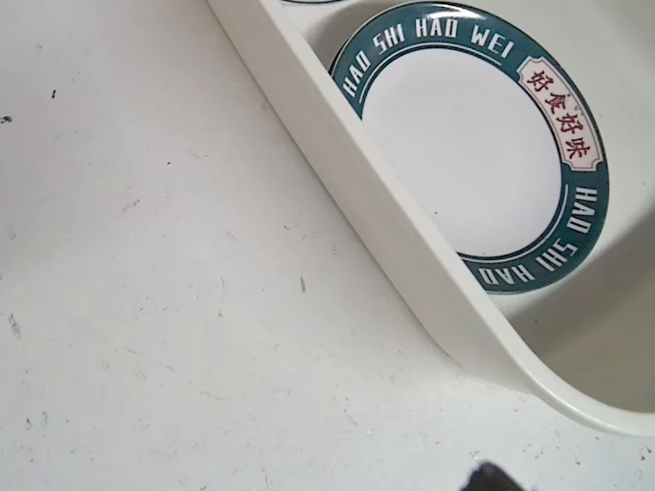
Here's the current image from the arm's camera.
> Need depth of the spot at (263, 282) from the camera.
13.1 inches.
> How far does the camera sit from the spot at (242, 115)?
13.9 inches.
> What is the depth value of the spot at (518, 474)?
14.3 inches.
> How far would I have to move to get from the spot at (160, 188) to the spot at (242, 115) in a straight line?
2.8 inches.
> Checking: how far is the spot at (255, 124) from the spot at (518, 474)?
9.2 inches.
> Less than 20 inches from the camera: is that where the spot at (160, 188) is? Return a boolean.
True
> The spot at (255, 124) — depth?
14.0 inches.
